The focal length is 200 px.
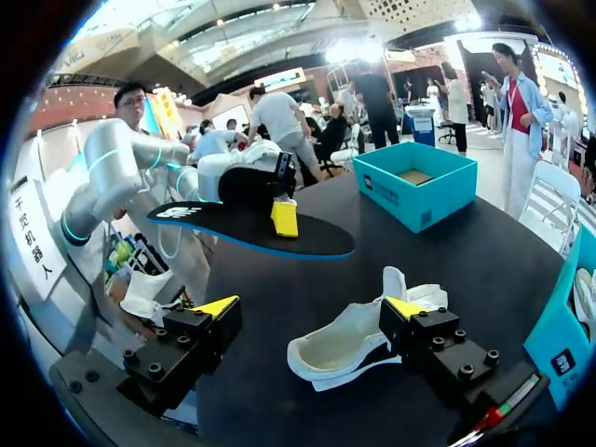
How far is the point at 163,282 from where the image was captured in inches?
51.41

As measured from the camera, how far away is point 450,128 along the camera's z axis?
3088mm

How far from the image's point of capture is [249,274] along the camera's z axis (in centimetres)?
55.9

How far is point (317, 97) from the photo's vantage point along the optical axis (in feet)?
17.515

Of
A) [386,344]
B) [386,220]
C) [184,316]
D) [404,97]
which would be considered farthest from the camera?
[404,97]

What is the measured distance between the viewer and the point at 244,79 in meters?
4.926

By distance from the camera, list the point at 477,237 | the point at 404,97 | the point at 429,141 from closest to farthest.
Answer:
1. the point at 477,237
2. the point at 429,141
3. the point at 404,97

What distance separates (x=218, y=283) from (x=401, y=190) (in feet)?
1.999

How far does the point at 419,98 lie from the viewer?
4078mm

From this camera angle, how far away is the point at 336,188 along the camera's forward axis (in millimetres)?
855

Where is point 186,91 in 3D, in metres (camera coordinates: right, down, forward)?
(-4.238, -4.668, 4.408)

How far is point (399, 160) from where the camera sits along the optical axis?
0.748m

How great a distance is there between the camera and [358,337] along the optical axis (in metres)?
0.250

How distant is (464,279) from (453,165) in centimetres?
42.3

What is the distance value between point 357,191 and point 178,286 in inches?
57.02

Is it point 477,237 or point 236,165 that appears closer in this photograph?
point 236,165

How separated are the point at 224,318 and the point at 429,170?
827mm

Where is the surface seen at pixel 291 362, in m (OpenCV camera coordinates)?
(-0.027, 0.178, 0.217)

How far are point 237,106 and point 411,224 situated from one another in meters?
6.748

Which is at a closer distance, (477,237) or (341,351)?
(341,351)

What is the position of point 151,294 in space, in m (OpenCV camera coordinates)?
(-1.341, 0.551, 1.165)

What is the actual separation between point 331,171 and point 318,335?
2629mm

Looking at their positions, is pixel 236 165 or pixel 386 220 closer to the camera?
pixel 236 165
